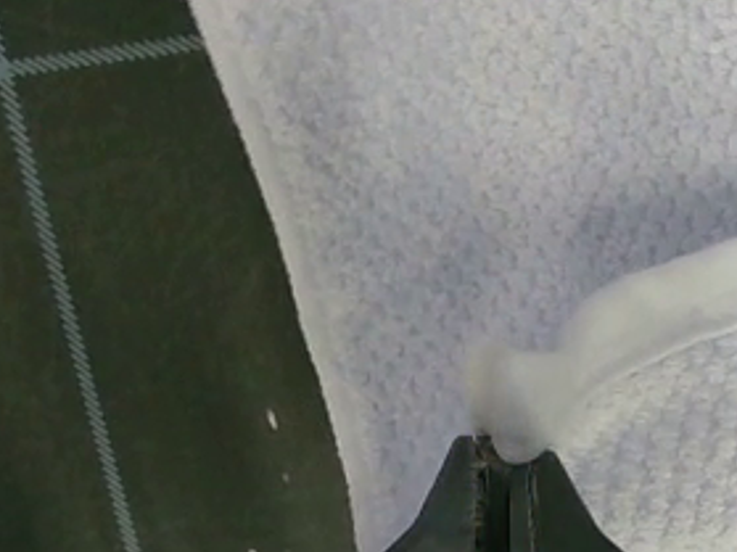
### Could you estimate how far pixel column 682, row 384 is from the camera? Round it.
7 inches

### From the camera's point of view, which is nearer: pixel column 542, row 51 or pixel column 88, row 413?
pixel column 542, row 51

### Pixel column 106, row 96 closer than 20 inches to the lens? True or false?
true

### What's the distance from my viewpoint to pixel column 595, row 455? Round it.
7 inches

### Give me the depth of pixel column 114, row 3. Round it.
8 inches

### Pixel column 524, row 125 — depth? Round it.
7 inches

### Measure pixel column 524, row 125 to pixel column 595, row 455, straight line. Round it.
2 inches

